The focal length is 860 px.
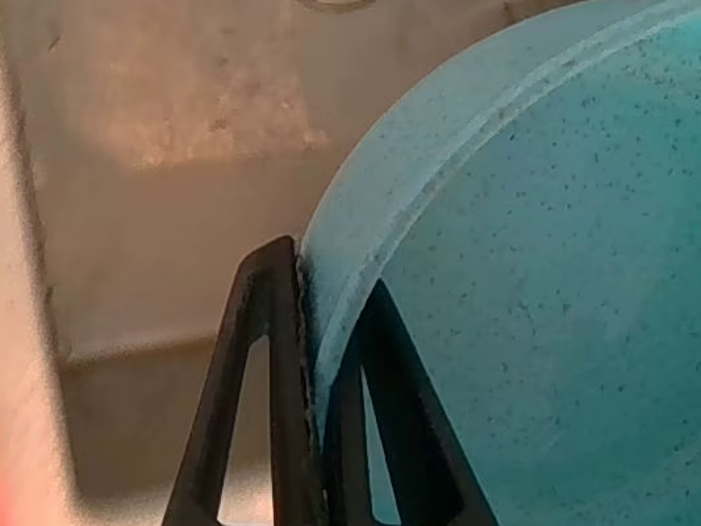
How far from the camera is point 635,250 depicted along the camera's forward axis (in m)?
0.17

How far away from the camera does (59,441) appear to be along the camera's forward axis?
31.4 centimetres

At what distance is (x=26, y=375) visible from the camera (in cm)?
30.9

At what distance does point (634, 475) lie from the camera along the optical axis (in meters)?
0.18

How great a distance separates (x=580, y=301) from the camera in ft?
0.57

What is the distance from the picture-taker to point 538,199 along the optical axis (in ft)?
0.53

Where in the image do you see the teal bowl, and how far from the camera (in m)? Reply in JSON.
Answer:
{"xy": [689, 349], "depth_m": 0.180}

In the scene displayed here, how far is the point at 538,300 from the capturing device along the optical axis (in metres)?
0.17

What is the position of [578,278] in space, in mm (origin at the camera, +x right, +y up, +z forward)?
(42, -3, 171)

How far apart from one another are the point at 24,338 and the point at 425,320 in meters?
0.20

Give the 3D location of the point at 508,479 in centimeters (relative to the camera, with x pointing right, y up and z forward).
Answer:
(3.1, -4.4, 17.7)

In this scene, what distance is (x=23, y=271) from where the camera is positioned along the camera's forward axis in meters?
0.31
